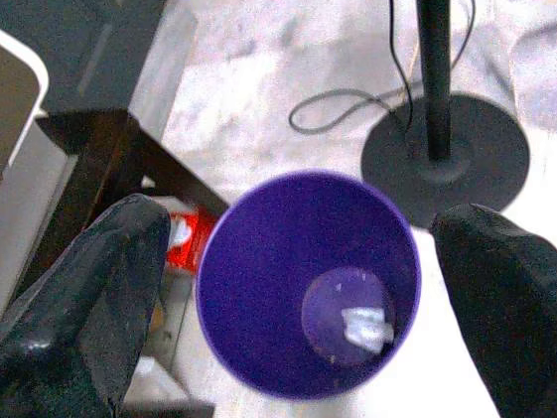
Tell me the distance from the viewpoint to the spot at column 106, row 340.
Answer: 7 cm
From the camera, how far is the spot at column 202, row 87?
Answer: 109 cm
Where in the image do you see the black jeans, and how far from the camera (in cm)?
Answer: not in frame
